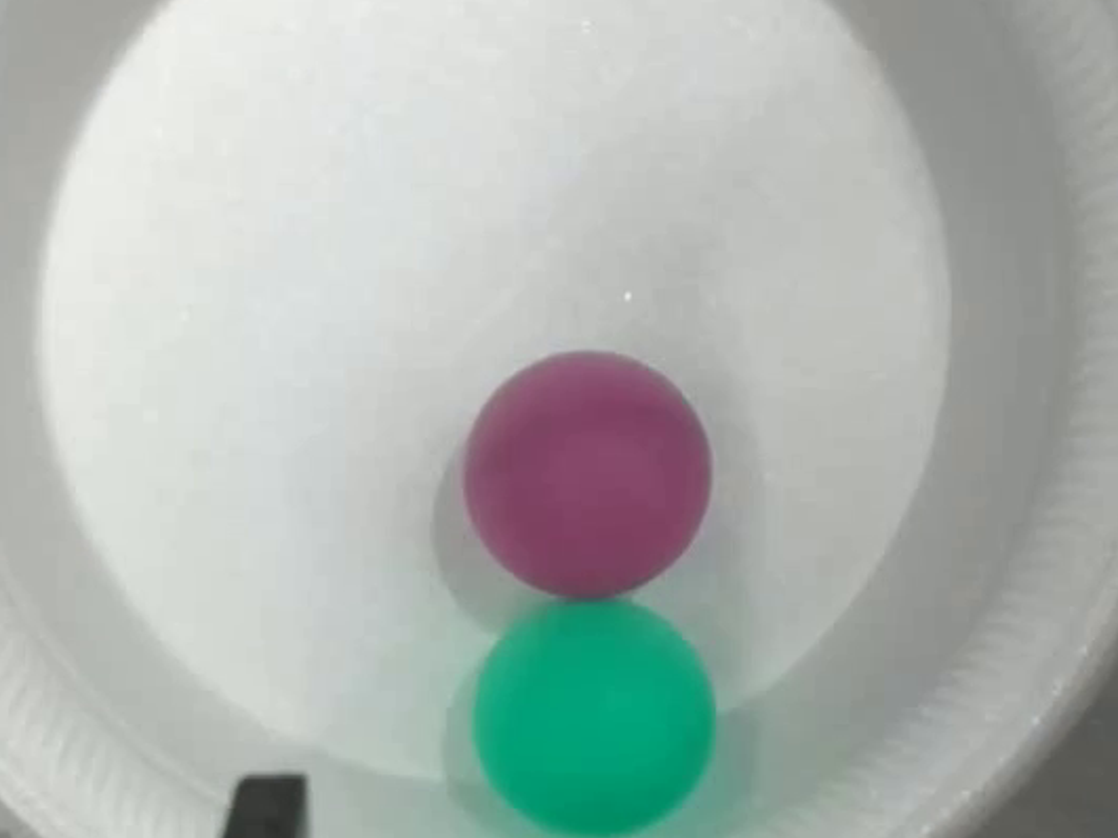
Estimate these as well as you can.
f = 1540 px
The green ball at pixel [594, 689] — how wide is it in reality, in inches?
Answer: 1.5 in
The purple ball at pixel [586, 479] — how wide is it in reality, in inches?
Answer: 1.5 in
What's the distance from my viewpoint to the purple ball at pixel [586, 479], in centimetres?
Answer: 22.7 cm
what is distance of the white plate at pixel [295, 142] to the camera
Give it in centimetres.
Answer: 25.6 cm
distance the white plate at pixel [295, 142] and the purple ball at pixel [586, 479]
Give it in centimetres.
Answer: 8.0 cm
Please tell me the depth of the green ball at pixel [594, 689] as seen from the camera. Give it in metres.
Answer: 0.243 m
